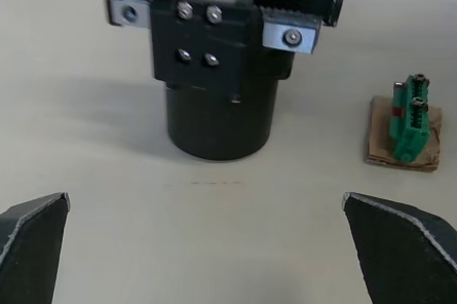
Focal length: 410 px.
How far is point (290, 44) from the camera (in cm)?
13.2
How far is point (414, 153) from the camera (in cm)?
16.5
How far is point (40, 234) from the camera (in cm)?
8.0
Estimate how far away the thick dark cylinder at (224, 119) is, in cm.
17.3
